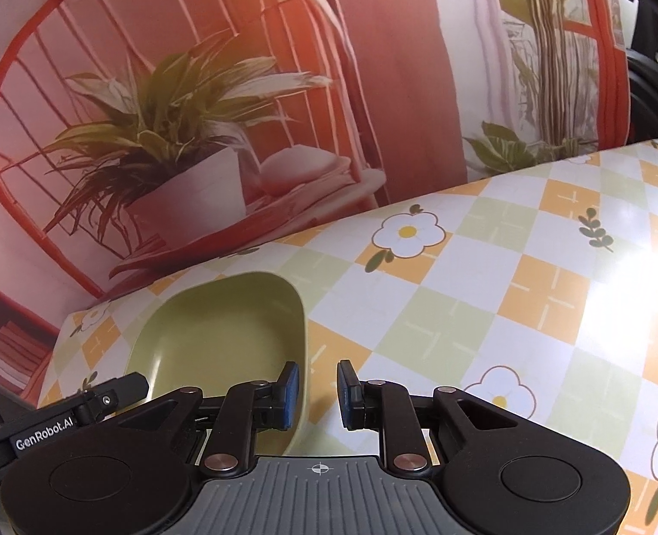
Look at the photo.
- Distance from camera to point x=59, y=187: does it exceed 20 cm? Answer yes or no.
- yes
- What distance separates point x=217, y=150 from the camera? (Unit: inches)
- 12.4 in
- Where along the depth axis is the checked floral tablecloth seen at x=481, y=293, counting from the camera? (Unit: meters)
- 0.195 m
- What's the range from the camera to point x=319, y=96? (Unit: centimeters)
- 30.4 cm
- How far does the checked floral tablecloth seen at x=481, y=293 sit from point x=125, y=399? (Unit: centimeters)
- 24.0 cm
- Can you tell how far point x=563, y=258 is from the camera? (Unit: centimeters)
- 18.9 cm
